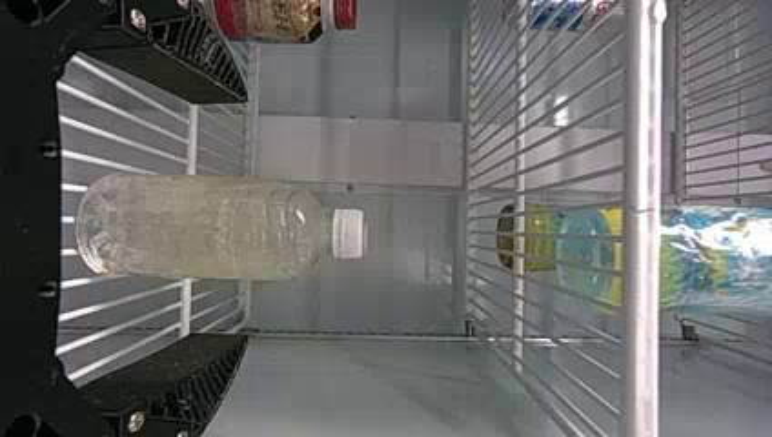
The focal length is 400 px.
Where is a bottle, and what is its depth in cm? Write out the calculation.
Pixel: (170, 226)
Edge pixels: (77, 222), (364, 233)
Apparent size = √((364 - 77)² + (233 - 222)²) = 287 px
Actual size ≈ 15.5 cm
Depth = focal length × actual size / apparent size = 400 × 15.5 / 287 = 21.6 cm
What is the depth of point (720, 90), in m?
0.50
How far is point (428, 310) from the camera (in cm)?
52.8
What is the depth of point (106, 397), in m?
0.11
